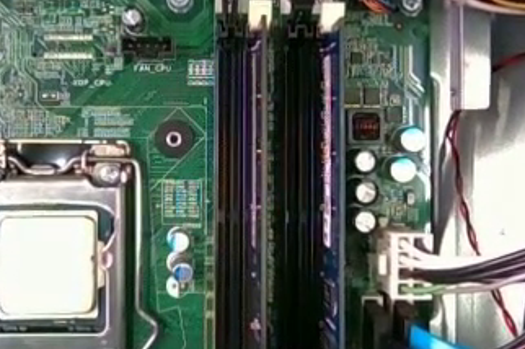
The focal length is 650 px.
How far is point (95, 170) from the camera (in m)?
0.199
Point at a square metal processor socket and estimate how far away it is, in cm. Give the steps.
Location: (44, 250)
Edge pixels: (44, 211), (44, 318)
Size in pixels = 318 - 211 = 107 px
Real size ≈ 3.3 cm
Distance from the camera = focal length · real size / size in pixels = 650 · 3.3 / 107 = 20.0 cm
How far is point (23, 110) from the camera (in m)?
0.201
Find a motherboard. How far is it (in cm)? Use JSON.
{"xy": [17, 214], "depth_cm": 19.5}
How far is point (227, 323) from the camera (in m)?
0.199
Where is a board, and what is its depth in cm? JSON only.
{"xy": [23, 59], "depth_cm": 20.1}
